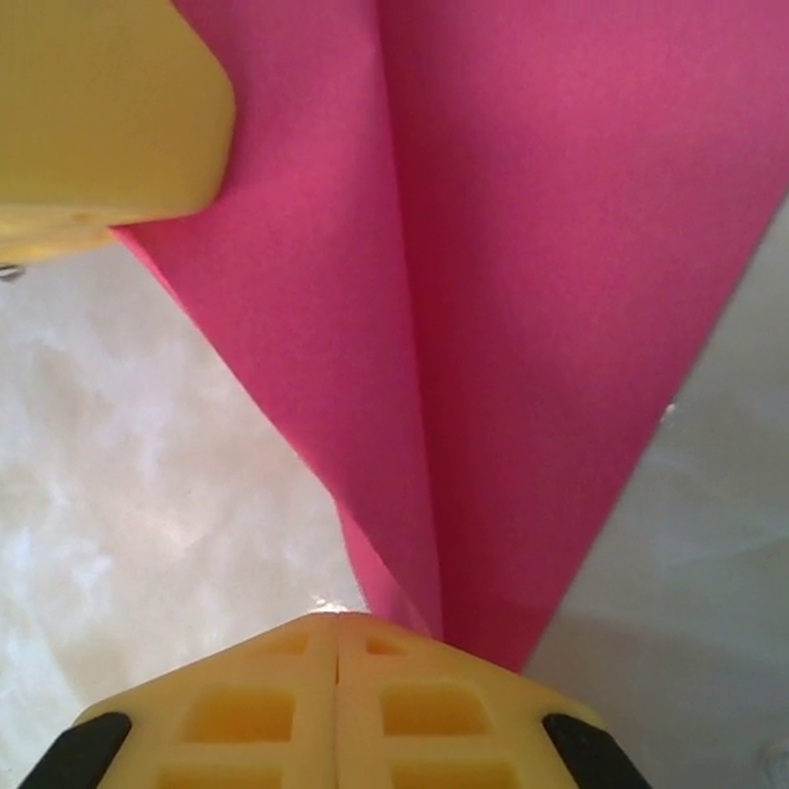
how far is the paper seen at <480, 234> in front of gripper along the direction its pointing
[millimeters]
23

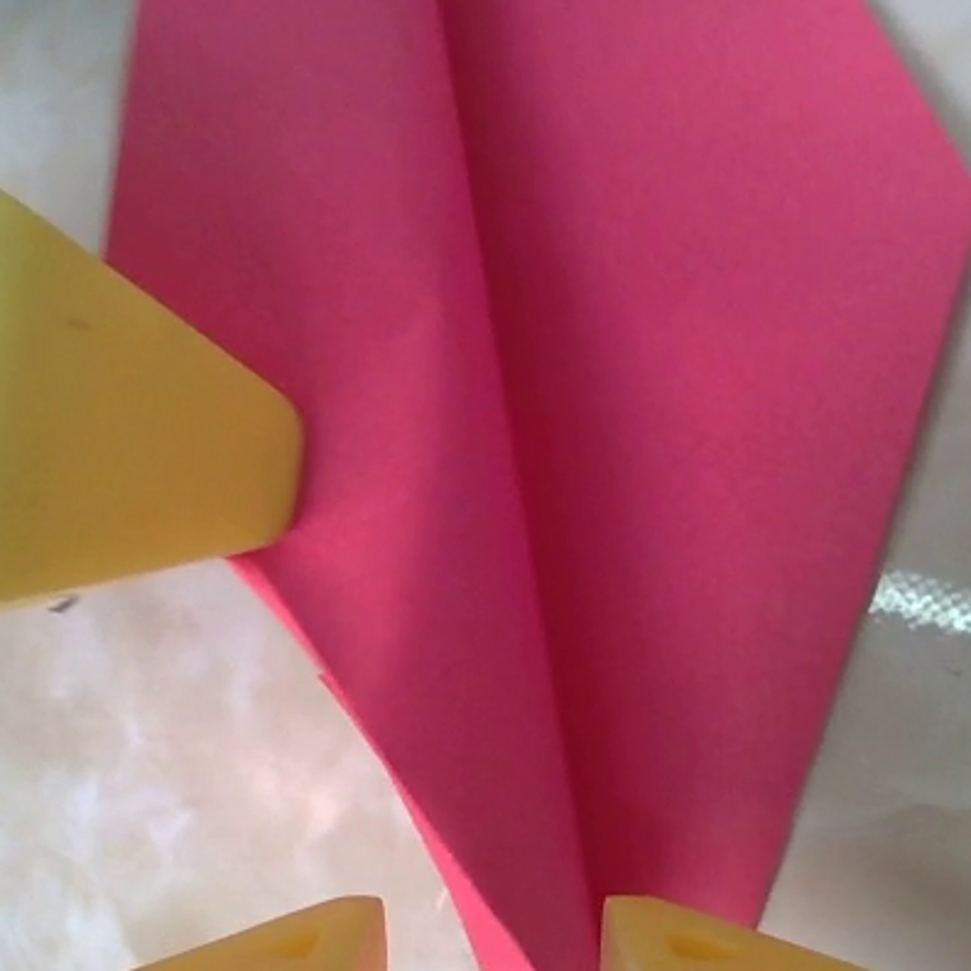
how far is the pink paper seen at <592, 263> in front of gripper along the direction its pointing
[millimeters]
56

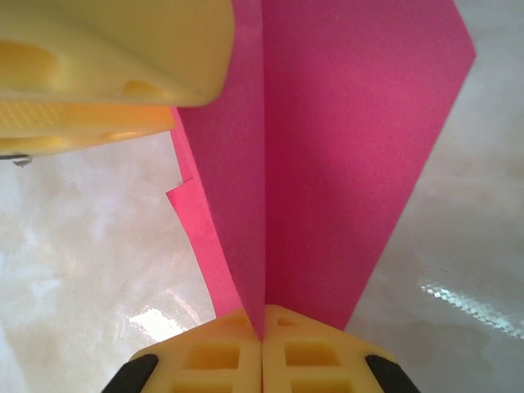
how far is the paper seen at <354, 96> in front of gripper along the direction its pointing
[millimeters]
30

